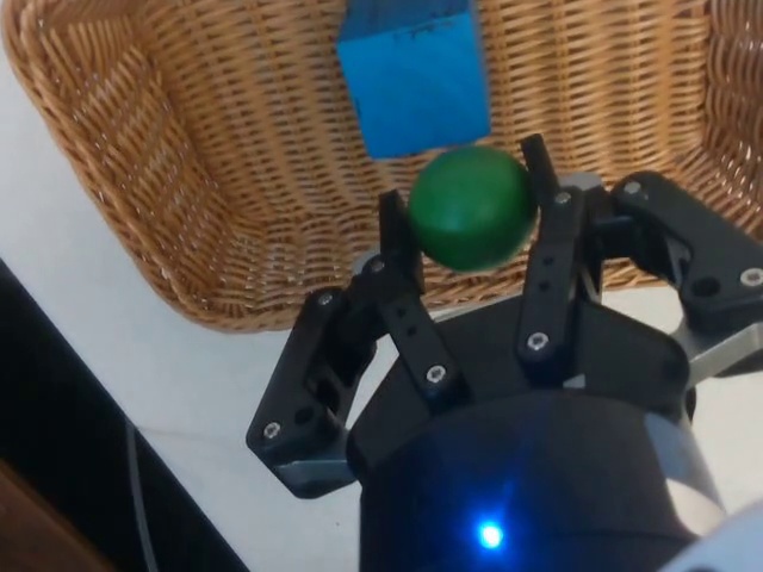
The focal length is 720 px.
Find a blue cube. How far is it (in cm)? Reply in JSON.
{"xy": [411, 58], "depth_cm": 26.0}
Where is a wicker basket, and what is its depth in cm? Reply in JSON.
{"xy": [199, 116], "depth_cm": 34.6}
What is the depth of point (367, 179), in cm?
36.7
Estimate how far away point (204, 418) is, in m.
0.565
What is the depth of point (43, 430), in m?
0.695
